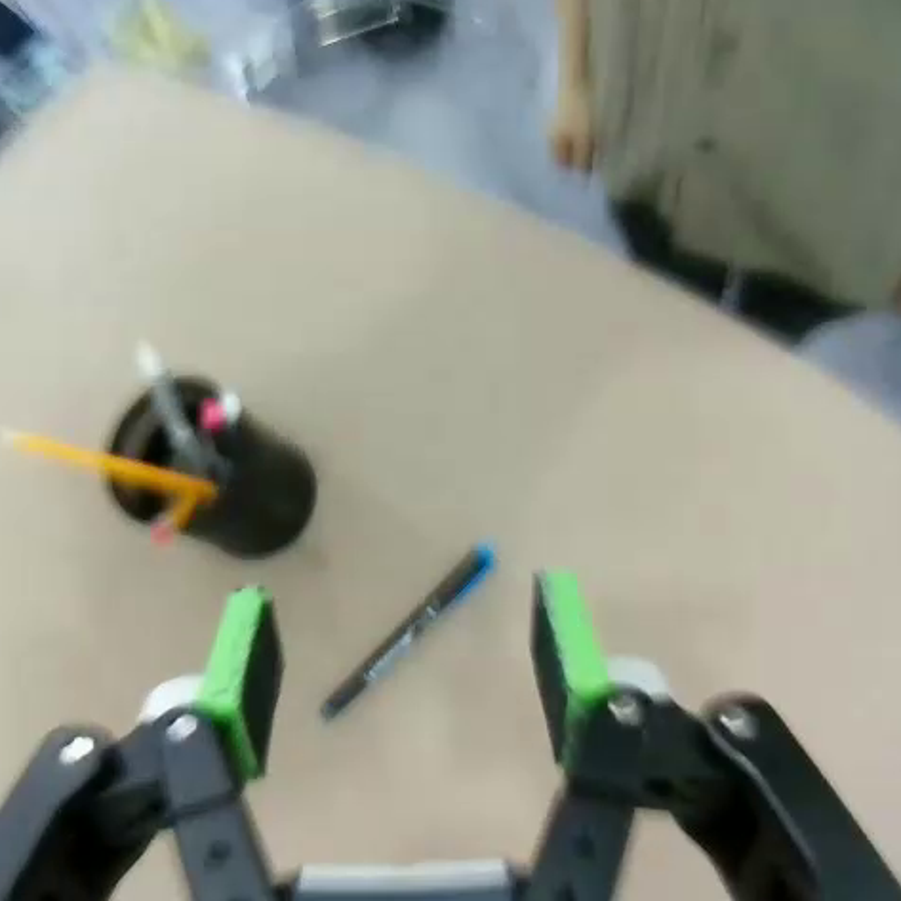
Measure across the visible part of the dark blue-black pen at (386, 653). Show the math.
Real size ≈ 13.0 cm
Edges: (324, 716), (491, 549)
Size in pixels = √((491 − 324)² + (716 − 549)²) = 236 px
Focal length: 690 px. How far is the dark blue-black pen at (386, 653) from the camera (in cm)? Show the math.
Distance from the camera = focal length × real size / size in pixels = 690 × 13.0 / 236 = 38.0 cm
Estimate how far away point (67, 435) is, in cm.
48.8
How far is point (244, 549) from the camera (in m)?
0.392
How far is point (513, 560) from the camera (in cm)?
36.8
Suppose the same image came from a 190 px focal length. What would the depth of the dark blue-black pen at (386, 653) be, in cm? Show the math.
Distance from the camera = focal length × real size / size in pixels = 190 × 13.0 / 236 = 10.5 cm
